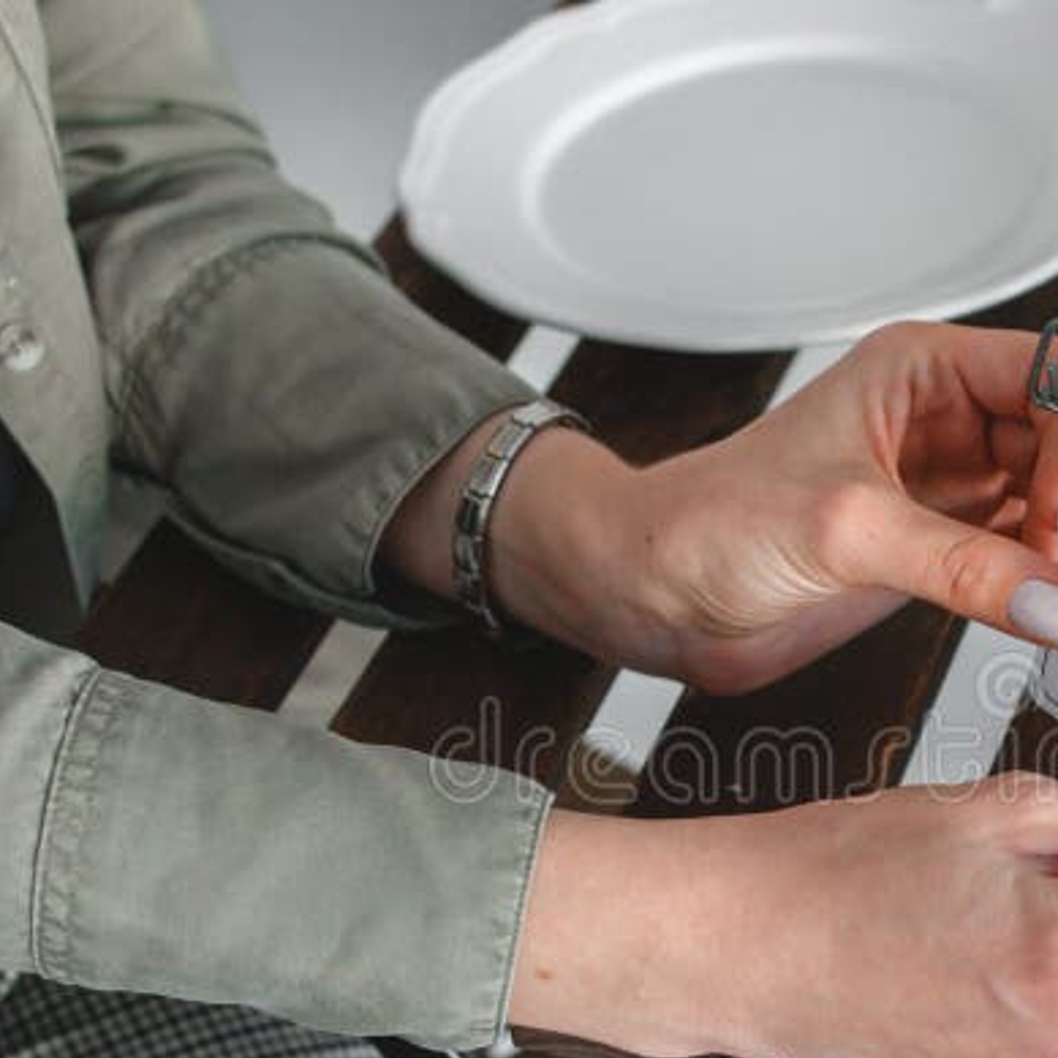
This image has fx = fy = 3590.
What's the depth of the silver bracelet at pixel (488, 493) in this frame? That's 93.8 centimeters.
